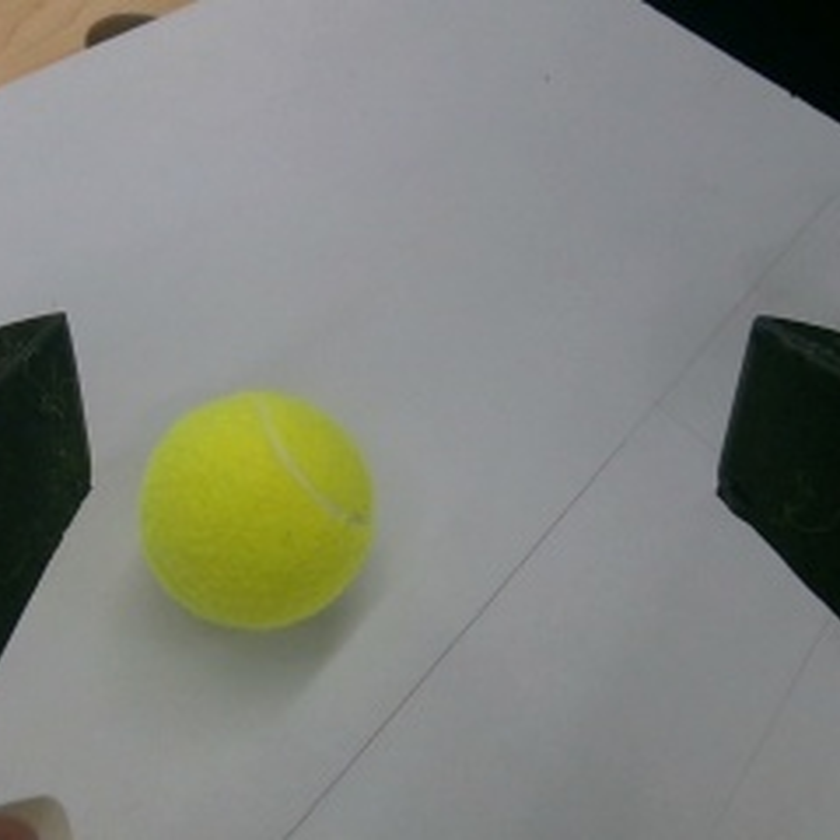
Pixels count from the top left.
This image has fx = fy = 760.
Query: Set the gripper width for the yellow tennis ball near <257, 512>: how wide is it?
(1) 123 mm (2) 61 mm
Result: 2
